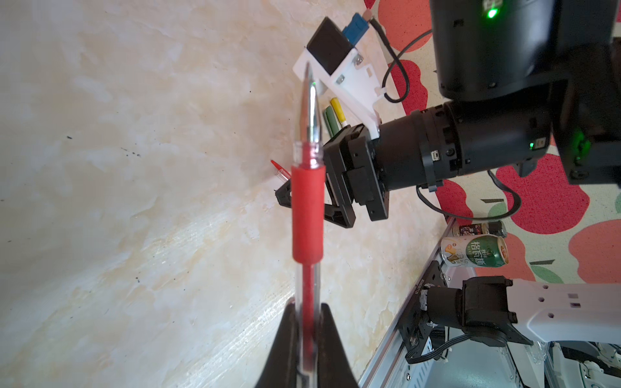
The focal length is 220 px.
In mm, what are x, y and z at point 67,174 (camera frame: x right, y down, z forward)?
(-184, -11, 167)

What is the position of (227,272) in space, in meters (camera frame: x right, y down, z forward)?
(-0.080, 0.080, 0.223)

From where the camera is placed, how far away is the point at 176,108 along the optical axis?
8.91 inches

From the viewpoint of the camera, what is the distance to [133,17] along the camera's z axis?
219 mm

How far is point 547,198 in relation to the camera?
0.492 metres

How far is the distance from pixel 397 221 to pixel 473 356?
1.261 feet

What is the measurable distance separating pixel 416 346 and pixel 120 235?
44.2 cm

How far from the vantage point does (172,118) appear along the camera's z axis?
22.2 centimetres

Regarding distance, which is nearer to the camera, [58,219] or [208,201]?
[58,219]

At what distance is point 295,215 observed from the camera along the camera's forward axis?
69 mm

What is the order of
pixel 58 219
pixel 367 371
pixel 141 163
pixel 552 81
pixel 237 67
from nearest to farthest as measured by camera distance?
pixel 552 81, pixel 58 219, pixel 141 163, pixel 237 67, pixel 367 371

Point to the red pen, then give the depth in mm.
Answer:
(308, 207), 67 mm

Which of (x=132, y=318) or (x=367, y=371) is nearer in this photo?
(x=132, y=318)

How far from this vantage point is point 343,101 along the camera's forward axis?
182 mm

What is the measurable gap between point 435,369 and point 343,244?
0.313 meters

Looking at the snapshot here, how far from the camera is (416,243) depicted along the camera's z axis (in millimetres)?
469

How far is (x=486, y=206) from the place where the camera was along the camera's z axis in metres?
0.574

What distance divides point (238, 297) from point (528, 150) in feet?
0.867
